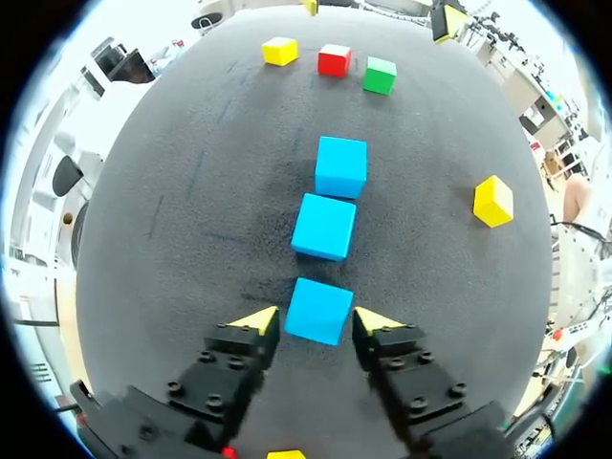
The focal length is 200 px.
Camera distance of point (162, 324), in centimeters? 11.8 cm.
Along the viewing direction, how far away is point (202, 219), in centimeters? 13.8 cm.
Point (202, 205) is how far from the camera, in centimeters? 14.0 cm.
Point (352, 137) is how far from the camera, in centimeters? 15.4 cm.
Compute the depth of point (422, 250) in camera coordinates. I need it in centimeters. 13.4 cm.
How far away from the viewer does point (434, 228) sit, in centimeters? 13.8 cm.
